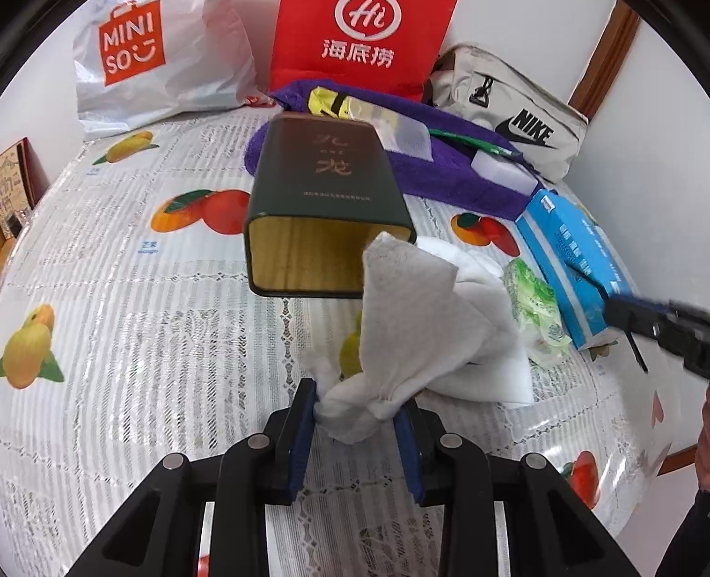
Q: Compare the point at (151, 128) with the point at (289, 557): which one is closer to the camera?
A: That's the point at (289, 557).
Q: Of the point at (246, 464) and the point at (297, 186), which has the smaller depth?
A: The point at (246, 464).
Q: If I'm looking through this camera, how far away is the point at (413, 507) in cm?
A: It's about 10.8 centimetres away.
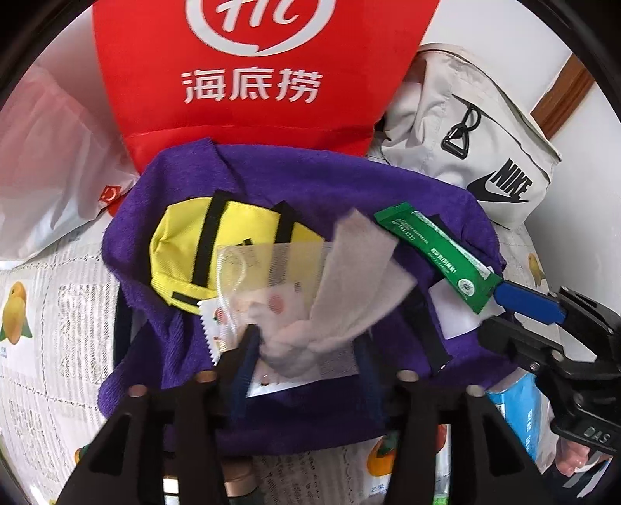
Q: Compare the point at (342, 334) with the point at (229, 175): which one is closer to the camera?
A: That's the point at (342, 334).
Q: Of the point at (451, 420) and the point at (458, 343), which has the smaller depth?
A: The point at (451, 420).
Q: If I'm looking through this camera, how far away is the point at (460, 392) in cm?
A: It's about 6.4 centimetres away.
